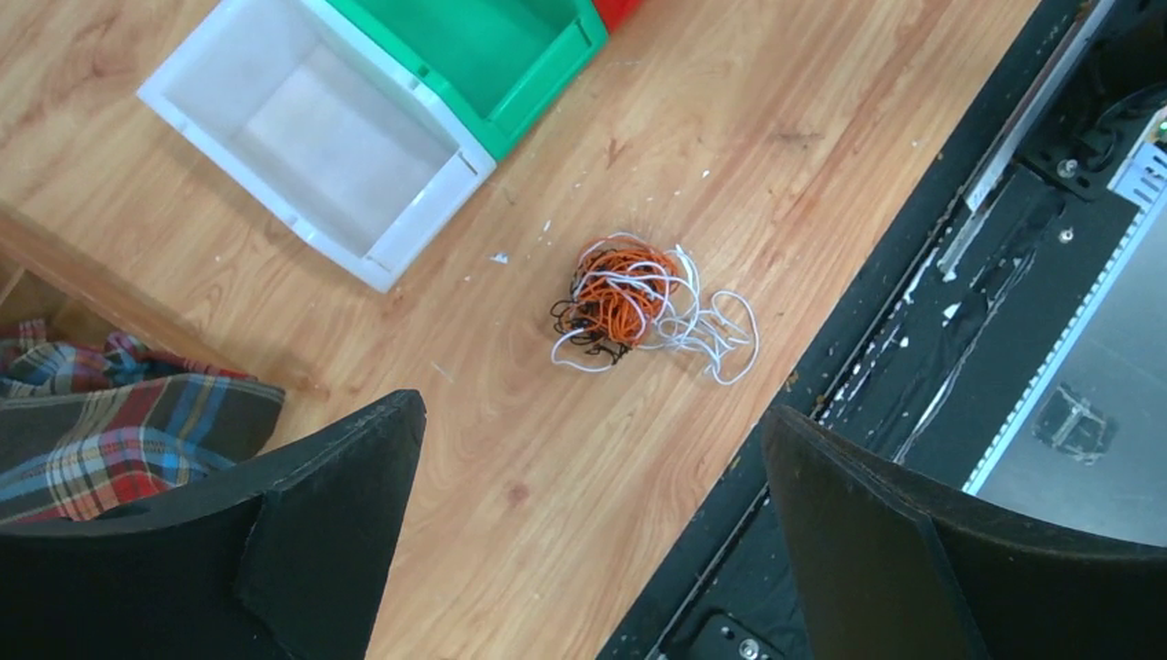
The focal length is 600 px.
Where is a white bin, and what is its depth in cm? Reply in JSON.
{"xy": [293, 102], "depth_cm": 43.7}
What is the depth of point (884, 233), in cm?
45.3
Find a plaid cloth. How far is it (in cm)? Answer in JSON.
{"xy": [127, 418], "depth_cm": 31.2}
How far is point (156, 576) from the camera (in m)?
0.060
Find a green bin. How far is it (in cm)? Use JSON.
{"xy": [496, 51], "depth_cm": 44.4}
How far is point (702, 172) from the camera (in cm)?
44.8
